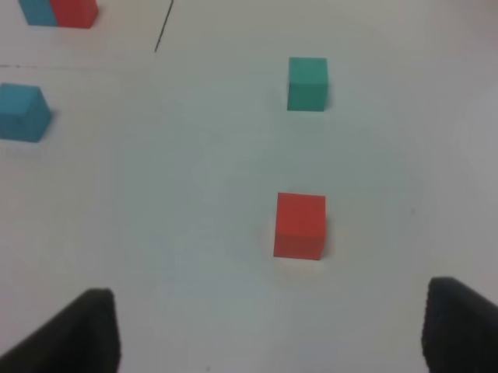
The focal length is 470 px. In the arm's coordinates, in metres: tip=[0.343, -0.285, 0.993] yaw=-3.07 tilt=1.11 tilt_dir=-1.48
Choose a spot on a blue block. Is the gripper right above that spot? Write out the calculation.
Blue block: pixel (25, 112)
Spot straight below the gripper: below the image
Gap right in the image ≈ -0.217 m
Gap up in the image ≈ 0.303 m
Image right, in the arm's axes = (cos(yaw), sin(yaw)) = (cos(-3.07), sin(-3.07)) = (-0.997, -0.072)
Image up, in the arm's axes = (-sin(yaw), cos(yaw)) = (0.072, -0.997)
Move = gap right * image right + gap up * image up = -0.217 * (-0.997, -0.072) + 0.303 * (0.072, -0.997) = (0.238, -0.286) m
Target = tip + move = (0.343, -0.285) + (0.238, -0.286) = (0.581, -0.571) m
Distance to move = sqrt(0.238^2 + (-0.286)^2) = 0.372 m
Lined up (within 0.02 m)? 0.372 >= 0.02, so no
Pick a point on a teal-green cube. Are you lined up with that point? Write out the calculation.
Teal-green cube: pixel (308, 73)
Spot straight below the gripper: below the image
Gap right in the image ≈ 0.062 m
Gap up in the image ≈ 0.360 m
Image right, in the arm's axes = (cos(yaw), sin(yaw)) = (cos(-3.07), sin(-3.07)) = (-0.997, -0.072)
Image up, in the arm's axes = (-sin(yaw), cos(yaw)) = (0.072, -0.997)
Move = gap right * image right + gap up * image up = 0.062 * (-0.997, -0.072) + 0.360 * (0.072, -0.997) = (-0.036, -0.363) m
Target = tip + move = (0.343, -0.285) + (-0.036, -0.363) = (0.307, -0.648) m
Distance to move = sqrt((-0.036)^2 + (-0.363)^2) = 0.365 m
Lined up (within 0.02 m)? 0.365 >= 0.02, so no
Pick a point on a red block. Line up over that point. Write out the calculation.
Red block: pixel (301, 217)
Spot straight below the gripper: below the image
Gap right in the image ≈ 0.039 m
Gap up in the image ≈ 0.174 m
Image right, in the arm's axes = (cos(yaw), sin(yaw)) = (cos(-3.07), sin(-3.07)) = (-0.997, -0.072)
Image up, in the arm's axes = (-sin(yaw), cos(yaw)) = (0.072, -0.997)
Move = gap right * image right + gap up * image up = 0.039 * (-0.997, -0.072) + 0.174 * (0.072, -0.997) = (-0.026, -0.176) m
Target = tip + move = (0.343, -0.285) + (-0.026, -0.176) = (0.317, -0.461) m
Distance to move = sqrt((-0.026)^2 + (-0.176)^2) = 0.178 m
Lined up already (within 0.02 m)? 0.178 >= 0.02, so no
